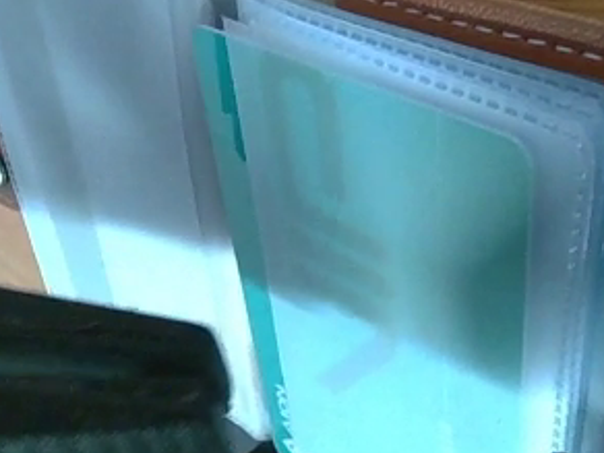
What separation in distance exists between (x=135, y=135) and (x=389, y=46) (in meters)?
0.061

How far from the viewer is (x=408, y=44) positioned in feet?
0.273

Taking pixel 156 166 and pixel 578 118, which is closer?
pixel 578 118

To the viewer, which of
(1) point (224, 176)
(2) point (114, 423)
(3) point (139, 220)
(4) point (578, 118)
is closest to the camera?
(4) point (578, 118)

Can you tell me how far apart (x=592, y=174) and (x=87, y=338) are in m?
0.068

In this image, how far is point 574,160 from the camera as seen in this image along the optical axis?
0.239ft

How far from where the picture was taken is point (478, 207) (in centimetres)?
8.5

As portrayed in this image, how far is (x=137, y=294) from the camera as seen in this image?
0.530 ft

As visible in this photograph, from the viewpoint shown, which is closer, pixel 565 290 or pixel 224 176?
pixel 565 290

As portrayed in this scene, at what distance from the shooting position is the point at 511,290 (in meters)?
0.087

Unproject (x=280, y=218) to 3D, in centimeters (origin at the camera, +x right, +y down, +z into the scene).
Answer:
(-0.3, -0.1, 11.5)

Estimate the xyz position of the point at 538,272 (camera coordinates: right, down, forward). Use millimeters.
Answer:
(25, 5, 83)

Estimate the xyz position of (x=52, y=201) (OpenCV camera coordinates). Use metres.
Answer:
(-0.047, -0.005, 0.164)

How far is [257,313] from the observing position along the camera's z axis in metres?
0.133

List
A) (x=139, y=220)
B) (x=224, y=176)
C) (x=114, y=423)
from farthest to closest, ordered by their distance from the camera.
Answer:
1. (x=139, y=220)
2. (x=224, y=176)
3. (x=114, y=423)

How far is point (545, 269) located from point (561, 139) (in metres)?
0.015

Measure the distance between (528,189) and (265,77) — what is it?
0.128ft

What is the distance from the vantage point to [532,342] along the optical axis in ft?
0.289

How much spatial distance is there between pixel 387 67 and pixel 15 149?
99mm

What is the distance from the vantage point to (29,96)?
152mm

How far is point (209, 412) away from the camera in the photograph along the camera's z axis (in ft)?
0.344

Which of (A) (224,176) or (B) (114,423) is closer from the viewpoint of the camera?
(B) (114,423)

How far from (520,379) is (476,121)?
0.106 ft
